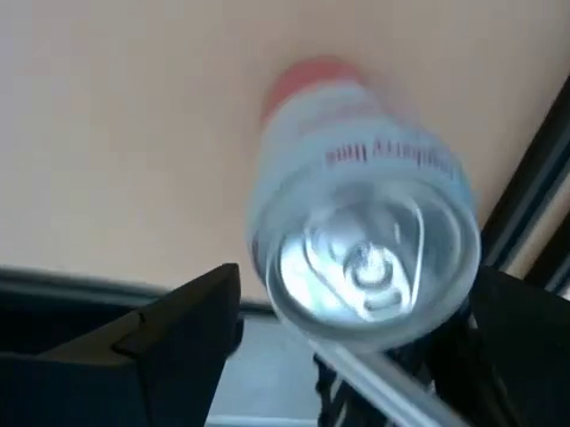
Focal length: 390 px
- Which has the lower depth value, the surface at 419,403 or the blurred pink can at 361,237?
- The blurred pink can at 361,237
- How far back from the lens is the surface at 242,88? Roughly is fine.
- About 14 centimeters
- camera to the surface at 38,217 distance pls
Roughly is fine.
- About 18 centimeters
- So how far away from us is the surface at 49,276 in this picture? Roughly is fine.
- About 19 centimeters
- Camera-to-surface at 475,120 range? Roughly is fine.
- About 14 centimeters
